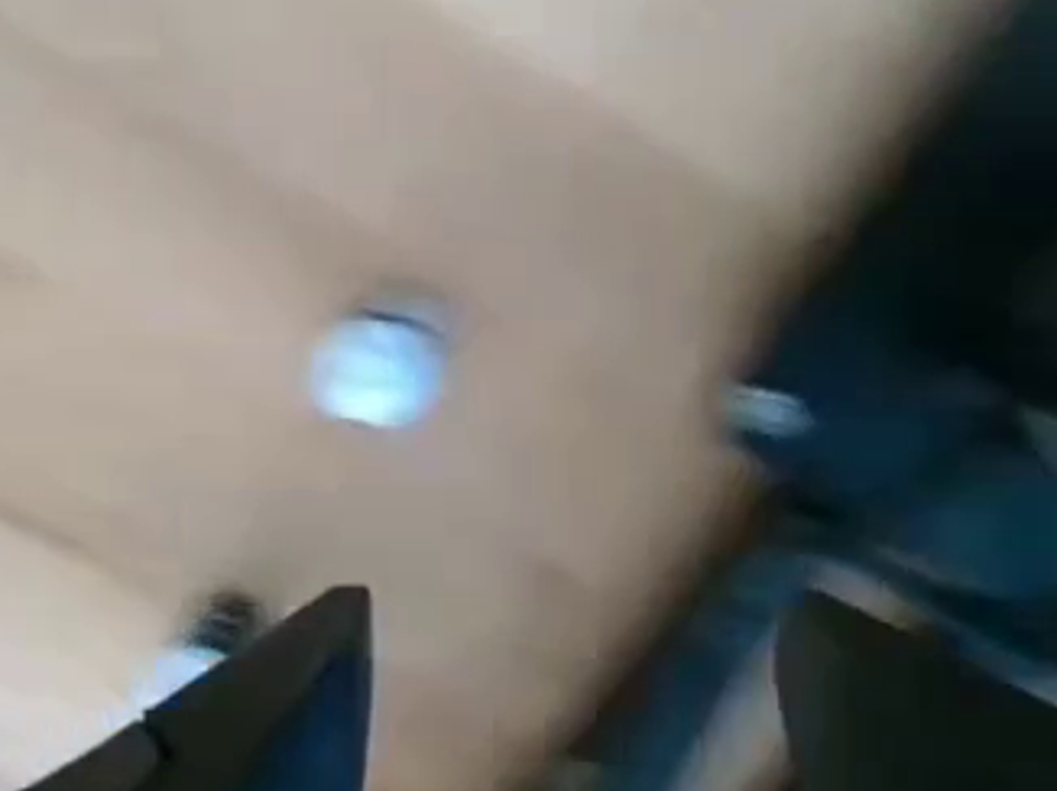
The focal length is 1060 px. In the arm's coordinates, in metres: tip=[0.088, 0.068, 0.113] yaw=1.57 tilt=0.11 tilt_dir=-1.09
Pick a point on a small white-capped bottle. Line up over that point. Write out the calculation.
Small white-capped bottle: at (380, 367)
Spot straight below the gripper: (597, 306)
Gap right in the picture ≈ -0.040 m
Gap up in the picture ≈ -0.002 m
Picture right, in the arm's axes = (cos(yaw), sin(yaw)) = (cos(1.57), sin(1.57)) = (0.001, 1.000)
Picture up, in the arm's axes = (-sin(yaw), cos(yaw)) = (-1.000, 0.001)
Move = gap right · picture right + gap up · picture up = -0.040 · (0.001, 1.000) + (-0.002) · (-1.000, 0.001) = (0.002, -0.040) m
Goal = tip + move = (0.088, 0.068) + (0.002, -0.040) = (0.090, 0.028) m
Distance to move = √(0.002² + (-0.040)²) = 0.040 m
Lined up before the move (within 0.02 m)? 0.040 ≥ 0.02, so no
